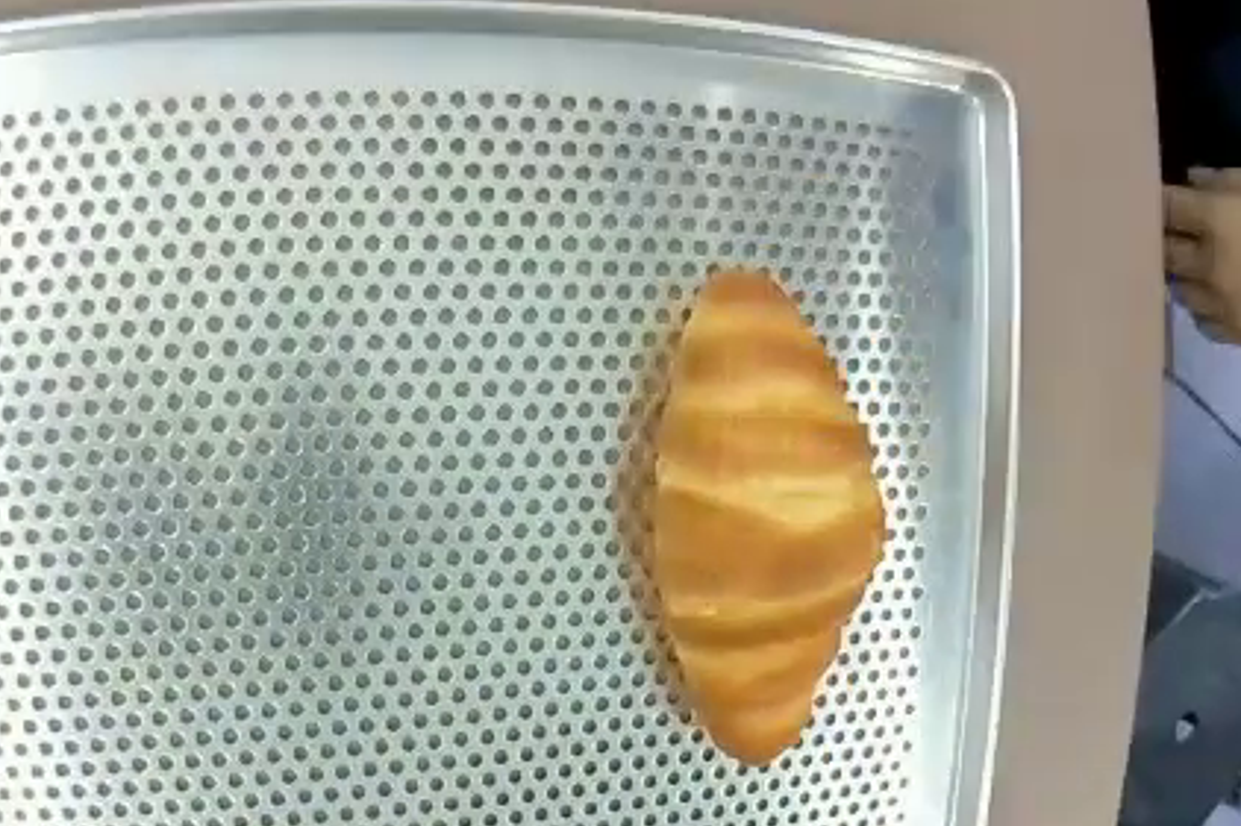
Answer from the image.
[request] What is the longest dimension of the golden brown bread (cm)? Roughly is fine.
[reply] 14cm end to end.
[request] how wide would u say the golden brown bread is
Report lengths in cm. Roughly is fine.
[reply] Around 6cm, I'd say.
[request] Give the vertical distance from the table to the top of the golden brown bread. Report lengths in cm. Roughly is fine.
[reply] Its top is 5cm up.
